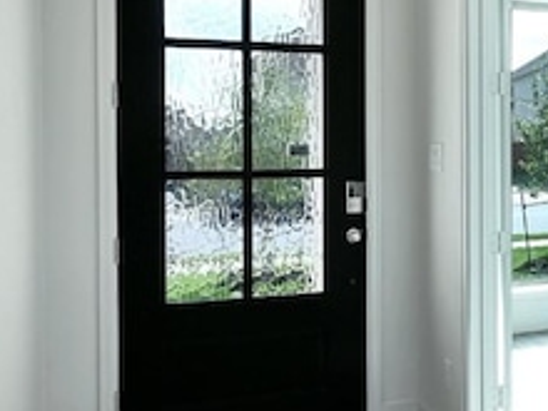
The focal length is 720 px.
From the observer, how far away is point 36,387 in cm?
289

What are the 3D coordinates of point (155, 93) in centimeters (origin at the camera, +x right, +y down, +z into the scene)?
(-43, -44, 299)

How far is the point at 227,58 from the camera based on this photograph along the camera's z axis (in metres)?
3.00

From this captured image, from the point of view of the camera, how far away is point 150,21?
117 inches

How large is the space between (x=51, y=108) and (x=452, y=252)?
5.20 ft

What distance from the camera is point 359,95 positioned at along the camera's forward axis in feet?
10.0

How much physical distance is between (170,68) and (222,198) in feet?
1.79

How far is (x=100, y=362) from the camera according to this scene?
9.93 feet

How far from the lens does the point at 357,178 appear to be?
10.1ft

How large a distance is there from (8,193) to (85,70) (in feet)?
2.20

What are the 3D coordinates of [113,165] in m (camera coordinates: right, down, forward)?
(-0.57, -0.16, 2.96)

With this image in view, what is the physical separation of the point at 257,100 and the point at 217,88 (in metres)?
0.16

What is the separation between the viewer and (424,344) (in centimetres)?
311

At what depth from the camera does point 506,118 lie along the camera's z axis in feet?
8.33

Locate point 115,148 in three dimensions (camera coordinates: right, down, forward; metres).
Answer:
(-0.56, -0.22, 2.97)

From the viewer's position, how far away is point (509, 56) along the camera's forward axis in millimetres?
2518

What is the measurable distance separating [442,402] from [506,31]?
4.92ft

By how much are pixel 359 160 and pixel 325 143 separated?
163mm
